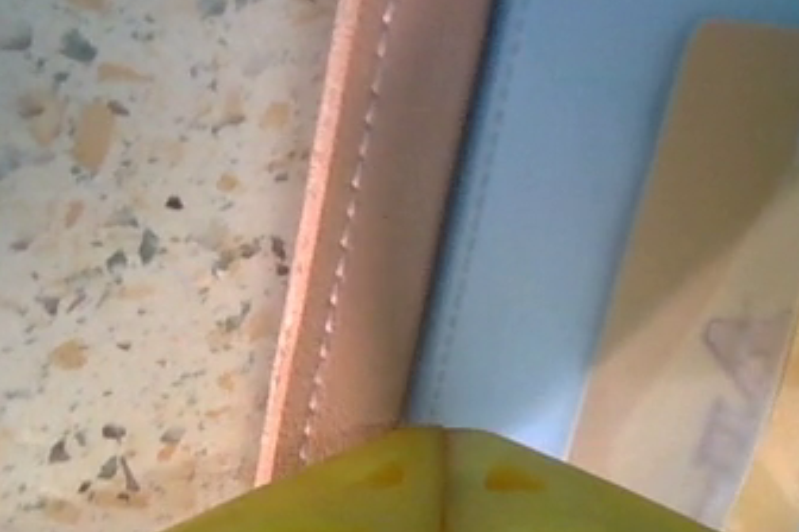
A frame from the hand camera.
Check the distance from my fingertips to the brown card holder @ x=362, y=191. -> 3.2 centimeters
